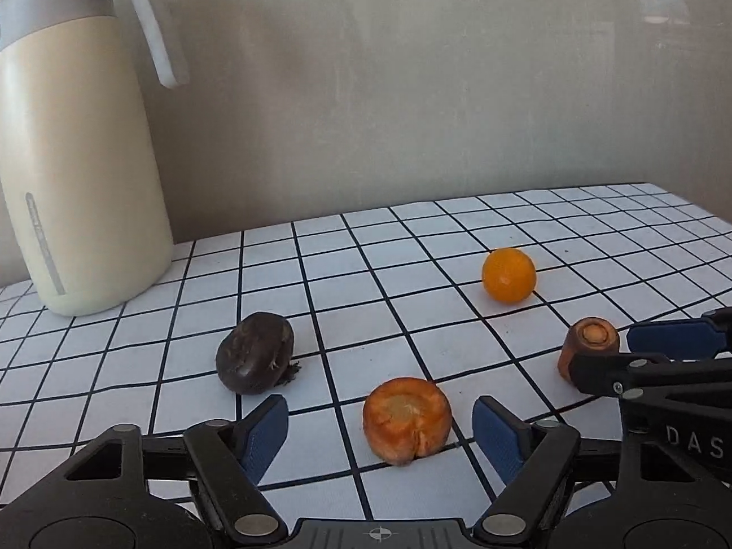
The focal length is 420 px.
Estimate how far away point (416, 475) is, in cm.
15.8
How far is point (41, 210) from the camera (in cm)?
21.3
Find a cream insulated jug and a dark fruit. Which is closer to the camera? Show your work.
Cream insulated jug: pixel (78, 170), depth ~ 21.9 cm
Dark fruit: pixel (254, 356), depth ~ 18.8 cm
Comparison: 18.8 < 21.9
Closer to the camera: dark fruit
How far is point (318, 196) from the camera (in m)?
0.414
